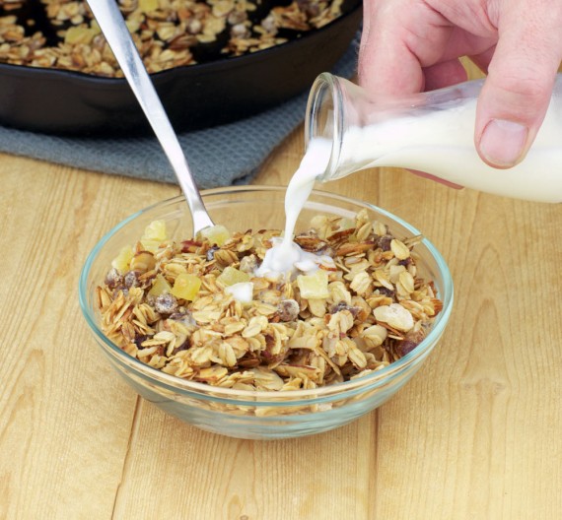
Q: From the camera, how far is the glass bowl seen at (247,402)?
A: 51.3 cm
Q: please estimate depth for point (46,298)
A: 64.6 cm
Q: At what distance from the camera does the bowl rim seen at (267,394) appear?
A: 50.9 cm
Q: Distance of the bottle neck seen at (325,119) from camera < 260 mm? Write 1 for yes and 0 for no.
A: 0
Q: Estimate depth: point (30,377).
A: 60.0 cm
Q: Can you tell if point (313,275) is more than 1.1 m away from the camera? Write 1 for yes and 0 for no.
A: 0
